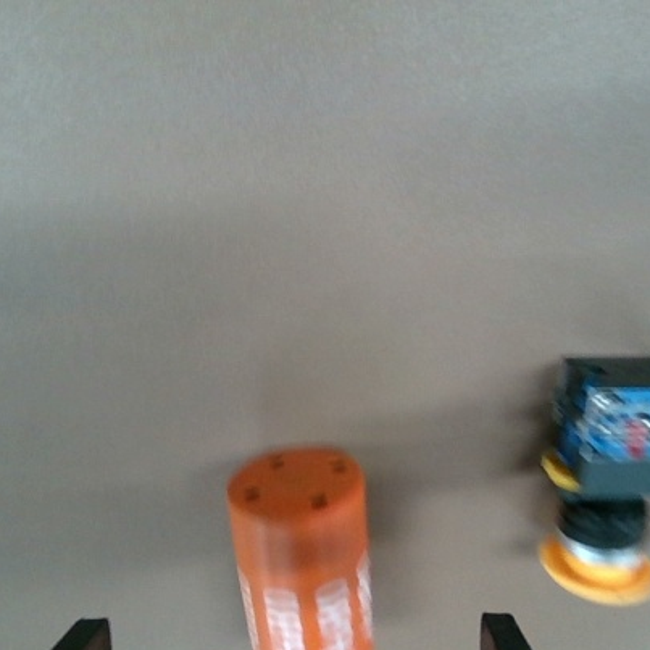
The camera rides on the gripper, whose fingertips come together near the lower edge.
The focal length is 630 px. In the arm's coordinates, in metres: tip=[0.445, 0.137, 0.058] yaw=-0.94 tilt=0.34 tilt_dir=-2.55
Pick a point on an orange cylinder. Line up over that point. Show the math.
Orange cylinder: at (302, 578)
Going straight down, the gripper lands at: (306, 555)
Error right in the image ≈ -0.001 m
Error up in the image ≈ -0.009 m
Image right, in the arm's axes = (cos(yaw), sin(yaw)) = (cos(-0.94), sin(-0.94)) = (0.590, -0.808)
Image up, in the arm's axes = (-sin(yaw), cos(yaw)) = (0.808, 0.590)
Move = error right * image right + error up * image up = -0.001 * (0.590, -0.808) + (-0.009) * (0.808, 0.590) = (-0.008, -0.005) m
New position = tip + move = (0.445, 0.137) + (-0.008, -0.005) = (0.437, 0.132) m
Length of the move = sqrt((-0.008)^2 + (-0.005)^2) = 0.009 m
Already lined up (within 0.02 m)? 0.009 < 0.02, so yes
